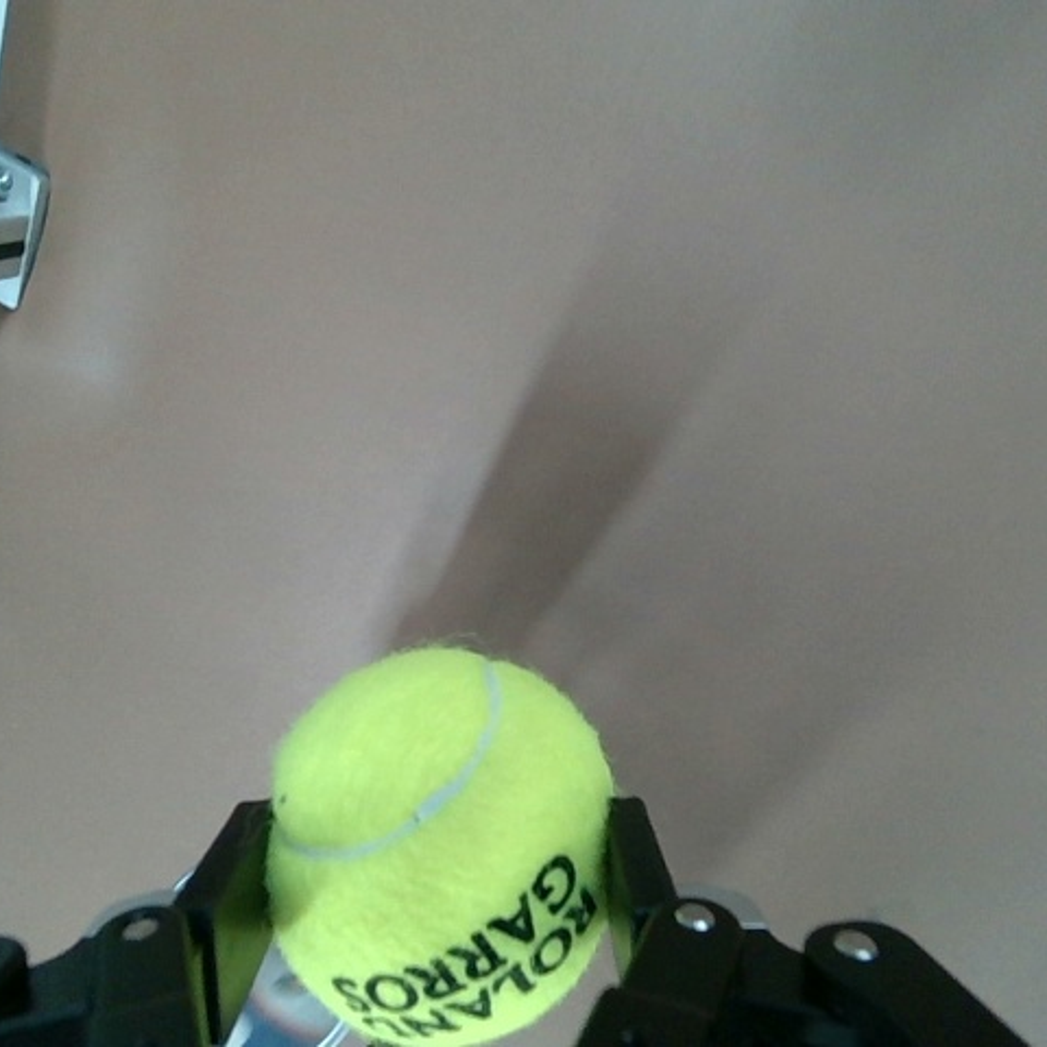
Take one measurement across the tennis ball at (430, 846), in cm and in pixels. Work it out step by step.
Actual size ≈ 5.3 cm
Opposite edges: (272, 838), (603, 855)
Apparent size = √((603 - 272)² + (855 - 838)²) = 331 px
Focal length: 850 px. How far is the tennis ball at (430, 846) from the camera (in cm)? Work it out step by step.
Distance = focal length · actual size / apparent size = 850 · 5.3 / 331 = 13.6 cm
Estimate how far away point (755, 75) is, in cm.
36.0
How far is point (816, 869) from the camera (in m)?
0.528
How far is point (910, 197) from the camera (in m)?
0.366
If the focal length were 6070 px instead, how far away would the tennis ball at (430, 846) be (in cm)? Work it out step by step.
Distance = focal length · actual size / apparent size = 6070 · 5.3 / 331 = 97.2 cm
